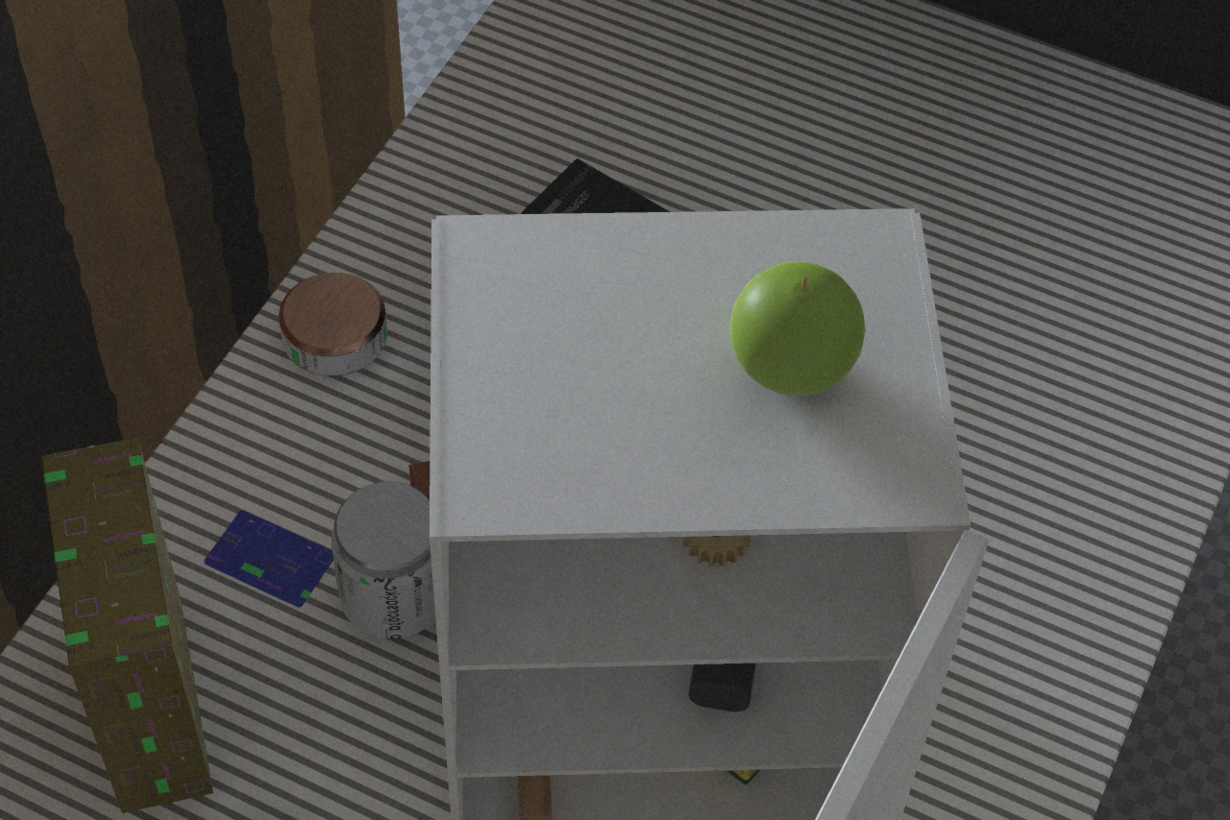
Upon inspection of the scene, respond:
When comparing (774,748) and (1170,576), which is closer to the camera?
(774,748)

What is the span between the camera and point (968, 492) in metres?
1.699

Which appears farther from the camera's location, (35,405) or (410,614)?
(35,405)

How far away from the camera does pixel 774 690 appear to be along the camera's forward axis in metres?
1.426

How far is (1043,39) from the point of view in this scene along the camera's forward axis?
198.7 centimetres

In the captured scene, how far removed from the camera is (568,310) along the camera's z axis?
124.6cm

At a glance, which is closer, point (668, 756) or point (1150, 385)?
point (668, 756)

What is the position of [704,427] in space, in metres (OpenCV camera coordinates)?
(0.050, 0.010, 1.201)

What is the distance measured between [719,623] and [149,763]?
0.433m

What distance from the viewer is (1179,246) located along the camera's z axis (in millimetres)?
1851

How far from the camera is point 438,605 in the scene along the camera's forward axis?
1.212 meters

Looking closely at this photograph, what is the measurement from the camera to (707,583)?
1308 millimetres

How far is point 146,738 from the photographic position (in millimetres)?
1446

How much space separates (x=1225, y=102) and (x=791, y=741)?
0.847 m

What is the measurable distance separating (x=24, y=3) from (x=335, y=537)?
1.724ft

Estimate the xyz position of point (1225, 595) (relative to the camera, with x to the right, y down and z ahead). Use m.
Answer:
(0.733, 0.223, 2.616)

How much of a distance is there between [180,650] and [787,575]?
0.422 m
